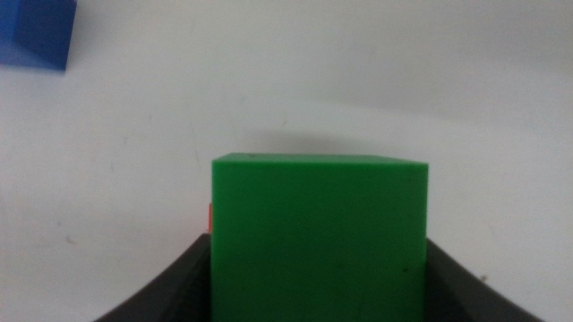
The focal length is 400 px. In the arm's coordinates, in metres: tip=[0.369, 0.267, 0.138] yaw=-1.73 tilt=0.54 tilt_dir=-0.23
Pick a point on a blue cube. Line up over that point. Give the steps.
Blue cube: pixel (37, 21)
Going straight down, the gripper lands at: (305, 272)
Error right in the image ≈ -0.138 m
Error up in the image ≈ 0.126 m
Image right, in the arm's axes = (cos(yaw), sin(yaw)) = (cos(-1.73), sin(-1.73)) = (-0.159, -0.987)
Image up, in the arm's axes = (-sin(yaw), cos(yaw)) = (0.987, -0.159)
Move = error right × image right + error up × image up = -0.138 × (-0.159, -0.987) + 0.126 × (0.987, -0.159) = (0.146, 0.116) m
Target = tip + move = (0.369, 0.267) + (0.146, 0.116) = (0.515, 0.383) m
Distance to move = √(0.146² + 0.116²) = 0.186 m
Already lined up (within 0.02 m)? 0.186 ≥ 0.02, so no
